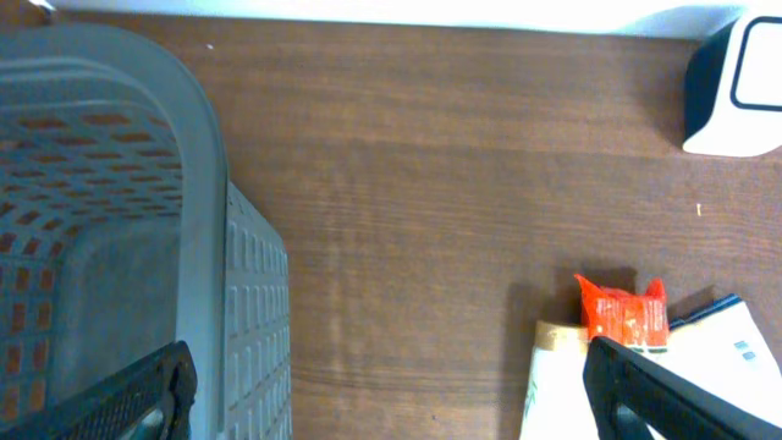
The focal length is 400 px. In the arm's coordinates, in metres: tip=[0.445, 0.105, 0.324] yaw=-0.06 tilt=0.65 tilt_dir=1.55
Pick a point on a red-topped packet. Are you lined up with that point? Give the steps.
Red-topped packet: pixel (626, 317)
Going straight down, the gripper lands at: (399, 313)
Gap right in the picture ≈ 0.217 m
Gap up in the picture ≈ 0.000 m
Picture right, in the arm's axes = (cos(yaw), sin(yaw)) = (cos(-0.06), sin(-0.06)) = (0.998, -0.060)
Picture up, in the arm's axes = (-sin(yaw), cos(yaw)) = (0.060, 0.998)
Move = gap right × picture right + gap up × picture up = 0.217 × (0.998, -0.060) + 0.000 × (0.060, 0.998) = (0.217, -0.013) m
Target = tip + move = (0.445, 0.105) + (0.217, -0.013) = (0.662, 0.092) m
Distance to move = √(0.217² + (-0.013)²) = 0.217 m
Lined up (within 0.02 m)? 0.217 ≥ 0.02, so no
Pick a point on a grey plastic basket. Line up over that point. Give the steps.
Grey plastic basket: pixel (144, 257)
Going straight down, the gripper lands at: (399, 313)
Gap right in the picture ≈ -0.279 m
Gap up in the picture ≈ 0.056 m
Picture right, in the arm's axes = (cos(yaw), sin(yaw)) = (cos(-0.06), sin(-0.06)) = (0.998, -0.060)
Picture up, in the arm's axes = (-sin(yaw), cos(yaw)) = (0.060, 0.998)
Move = gap right × picture right + gap up × picture up = -0.279 × (0.998, -0.060) + 0.056 × (0.060, 0.998) = (-0.275, 0.073) m
Target = tip + move = (0.445, 0.105) + (-0.275, 0.073) = (0.170, 0.178) m
Distance to move = √((-0.275)² + 0.073²) = 0.285 m
Lined up before the move (within 0.02 m)? 0.285 ≥ 0.02, so no
